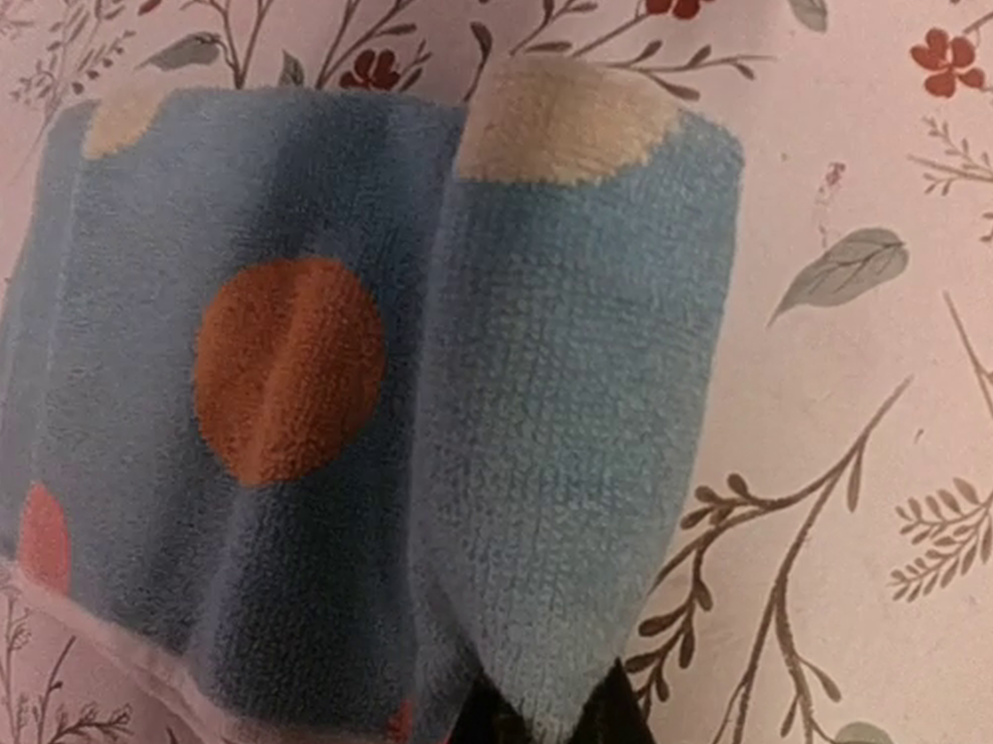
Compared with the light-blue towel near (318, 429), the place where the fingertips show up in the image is lower.
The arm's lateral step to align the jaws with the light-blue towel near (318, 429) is 39 mm left.
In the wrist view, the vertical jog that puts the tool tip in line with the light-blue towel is 28 mm up.
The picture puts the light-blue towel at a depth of 107 mm.
